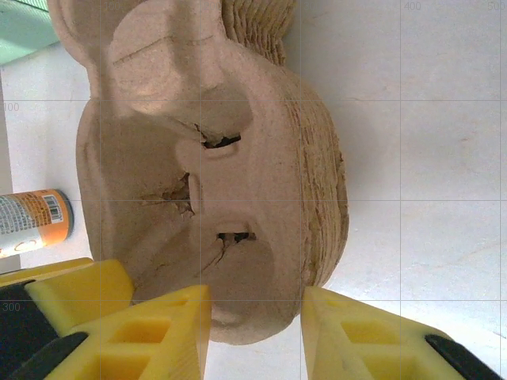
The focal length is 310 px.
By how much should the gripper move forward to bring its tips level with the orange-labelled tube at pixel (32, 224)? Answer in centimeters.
15.3
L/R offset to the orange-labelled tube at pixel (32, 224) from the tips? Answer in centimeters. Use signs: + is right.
-19.2
